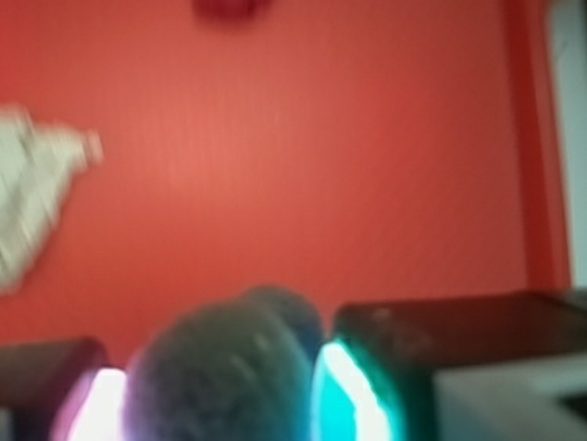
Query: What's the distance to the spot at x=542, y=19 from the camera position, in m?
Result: 0.293 metres
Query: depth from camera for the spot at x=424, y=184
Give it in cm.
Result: 29.1 centimetres
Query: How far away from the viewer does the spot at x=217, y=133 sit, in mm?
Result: 265 millimetres
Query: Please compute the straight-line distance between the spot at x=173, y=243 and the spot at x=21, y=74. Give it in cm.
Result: 11.7 centimetres
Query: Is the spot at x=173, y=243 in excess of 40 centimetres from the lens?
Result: no
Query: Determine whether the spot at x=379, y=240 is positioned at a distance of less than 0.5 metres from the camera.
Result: yes
